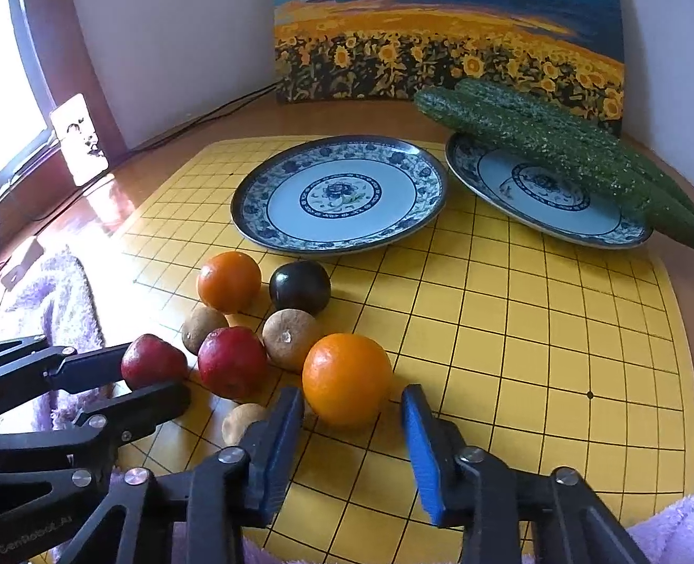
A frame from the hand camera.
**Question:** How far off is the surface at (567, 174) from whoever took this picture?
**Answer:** Around 179 millimetres.

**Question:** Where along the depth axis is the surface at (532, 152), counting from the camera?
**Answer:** Around 190 millimetres.

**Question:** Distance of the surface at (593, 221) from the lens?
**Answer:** Around 178 millimetres.

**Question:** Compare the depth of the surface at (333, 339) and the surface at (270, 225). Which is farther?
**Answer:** The surface at (270, 225).

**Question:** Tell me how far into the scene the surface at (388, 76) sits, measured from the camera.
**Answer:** Around 366 millimetres.

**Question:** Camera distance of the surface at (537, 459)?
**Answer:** Around 99 millimetres.

